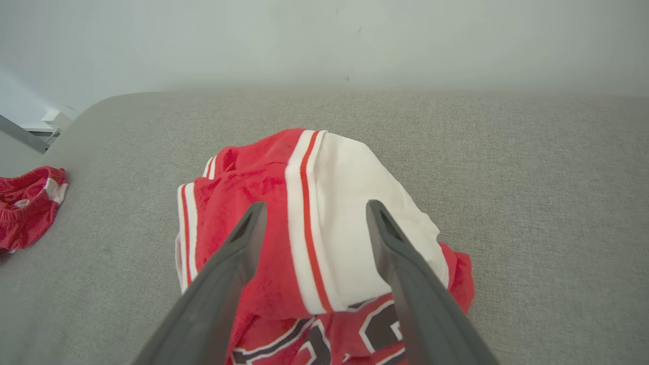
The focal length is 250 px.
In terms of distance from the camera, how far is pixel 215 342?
0.204ft

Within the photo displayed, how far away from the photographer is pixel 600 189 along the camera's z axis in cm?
20.6

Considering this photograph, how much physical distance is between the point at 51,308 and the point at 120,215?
0.416 ft

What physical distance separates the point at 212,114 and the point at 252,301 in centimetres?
32.2

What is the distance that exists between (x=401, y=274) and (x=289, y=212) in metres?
0.077

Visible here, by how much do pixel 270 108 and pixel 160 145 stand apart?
164 mm

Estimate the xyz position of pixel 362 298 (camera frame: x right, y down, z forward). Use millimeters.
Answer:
(19, 50, 126)

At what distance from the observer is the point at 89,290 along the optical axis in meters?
0.260

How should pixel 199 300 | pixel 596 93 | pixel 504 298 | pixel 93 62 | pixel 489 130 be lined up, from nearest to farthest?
pixel 199 300 → pixel 504 298 → pixel 489 130 → pixel 596 93 → pixel 93 62

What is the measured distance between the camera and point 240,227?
93 mm

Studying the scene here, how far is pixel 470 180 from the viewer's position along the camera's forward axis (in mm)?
231

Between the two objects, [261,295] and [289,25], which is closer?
[261,295]

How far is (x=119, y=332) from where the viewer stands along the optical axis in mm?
232

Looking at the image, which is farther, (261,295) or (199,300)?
(261,295)

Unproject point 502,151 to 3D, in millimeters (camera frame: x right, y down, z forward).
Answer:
(175, -49, 242)

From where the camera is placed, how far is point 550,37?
1.147ft

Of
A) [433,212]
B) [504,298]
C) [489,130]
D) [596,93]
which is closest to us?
[504,298]

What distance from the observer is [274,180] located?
15.0 cm

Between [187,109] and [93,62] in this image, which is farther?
[93,62]

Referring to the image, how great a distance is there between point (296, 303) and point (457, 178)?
0.194 meters

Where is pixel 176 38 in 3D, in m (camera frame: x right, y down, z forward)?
(-0.308, -0.336, 0.500)

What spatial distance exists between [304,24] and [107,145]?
14.90 inches

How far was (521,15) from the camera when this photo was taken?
0.337 metres
